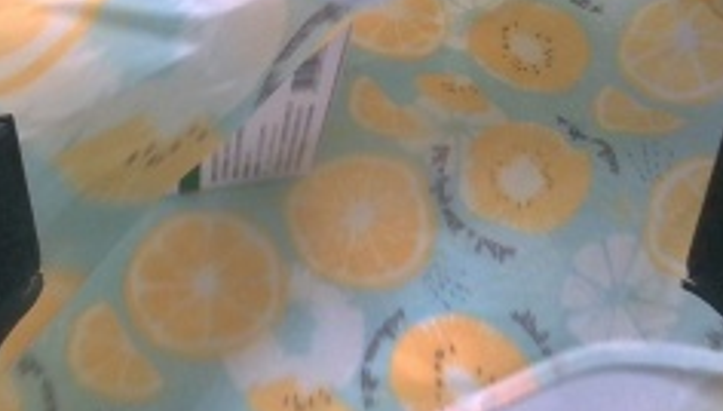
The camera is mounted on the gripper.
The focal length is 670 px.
Question: What's the distance from my viewpoint to the spot at 626,130 (cm)? Reply in plain English.
Answer: In this image, the depth of the spot at 626,130 is roughly 26.0 cm.

Question: At what distance from the camera does the spot at 203,271 appear (cm)? Reply in plain English.
Answer: The spot at 203,271 has a depth from the camera of 20.6 cm.

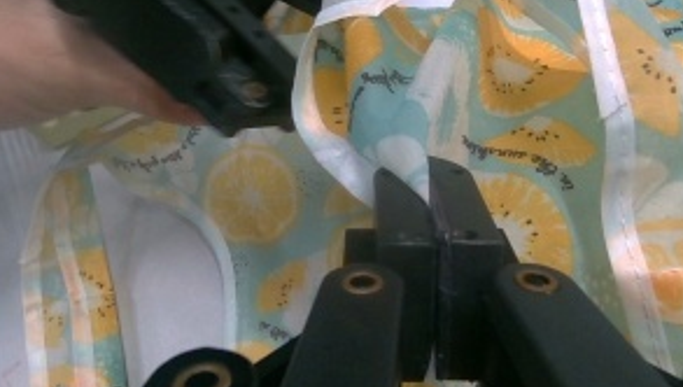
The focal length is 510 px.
Question: What's the distance from my viewpoint to the spot at 61,257 (cm)? Reply in plain English.
Answer: In this image, the depth of the spot at 61,257 is roughly 26.4 cm.

Question: At what distance from the camera does the spot at 283,320 appear (cm)? Reply in plain English.
Answer: The spot at 283,320 has a depth from the camera of 23.3 cm.

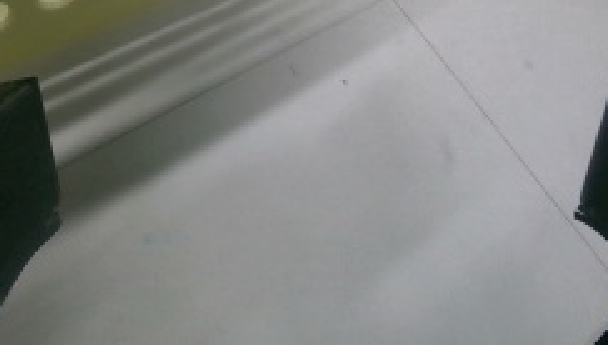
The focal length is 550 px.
Question: What's the distance from my viewpoint to the spot at 161,196 (cm)? Reply in plain English.
Answer: In this image, the depth of the spot at 161,196 is roughly 12.4 cm.

Question: At what distance from the camera does the spot at 18,236 appear (cm)? Reply in plain English.
Answer: The spot at 18,236 has a depth from the camera of 7.6 cm.

